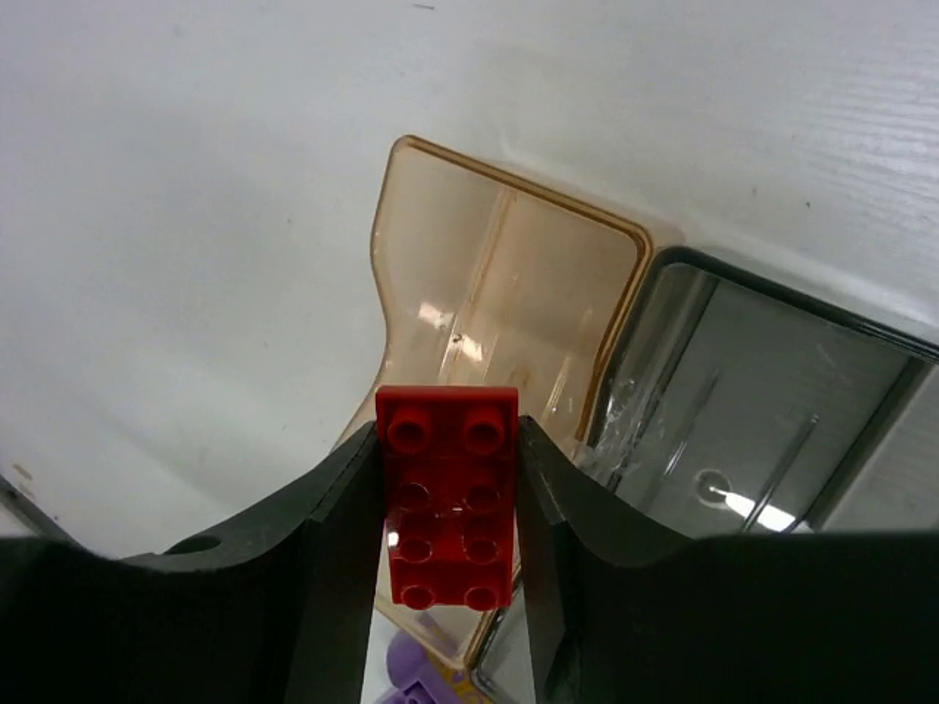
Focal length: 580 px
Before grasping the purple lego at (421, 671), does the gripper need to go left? yes
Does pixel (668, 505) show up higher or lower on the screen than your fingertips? lower
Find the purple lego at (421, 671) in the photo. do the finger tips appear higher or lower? higher
